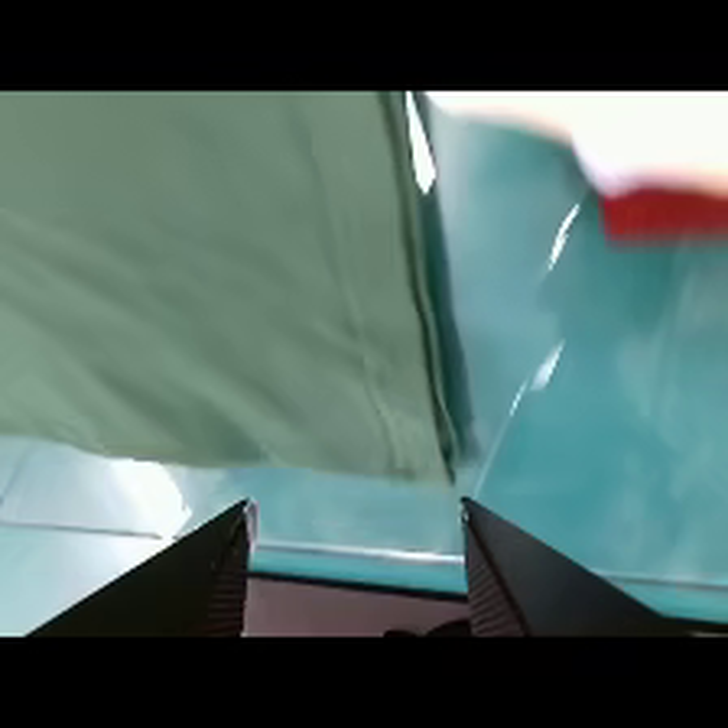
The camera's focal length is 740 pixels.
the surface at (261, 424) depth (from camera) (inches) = 10.7
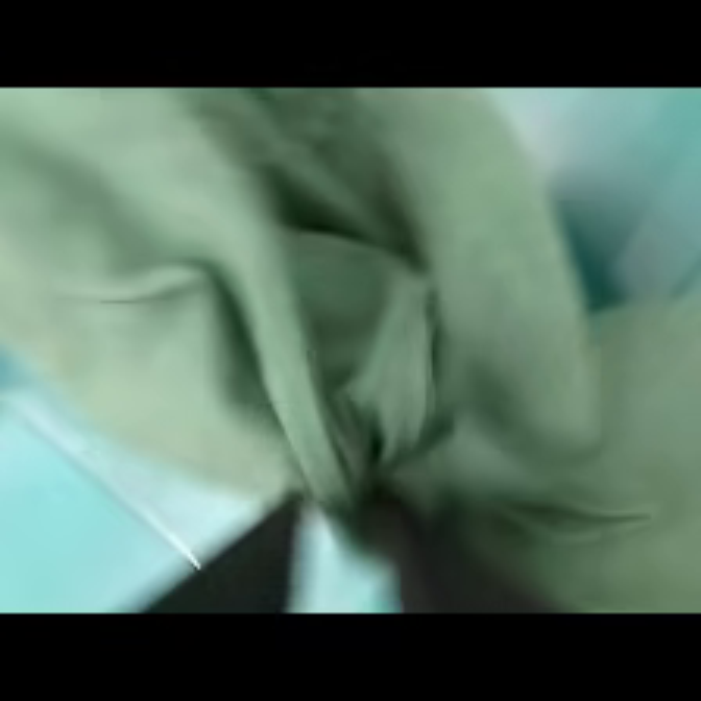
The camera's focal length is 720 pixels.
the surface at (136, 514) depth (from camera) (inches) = 20.7
